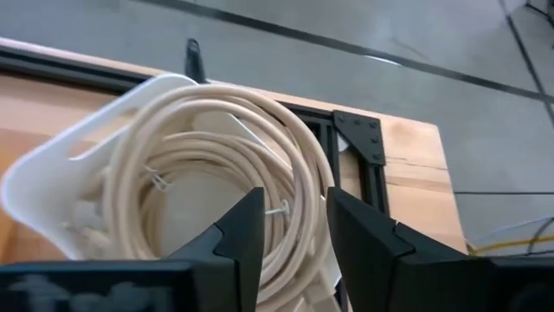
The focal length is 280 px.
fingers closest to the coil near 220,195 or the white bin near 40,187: coil
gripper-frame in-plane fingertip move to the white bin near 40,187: left 15.8 cm / down 2.4 cm
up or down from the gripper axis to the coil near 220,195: down
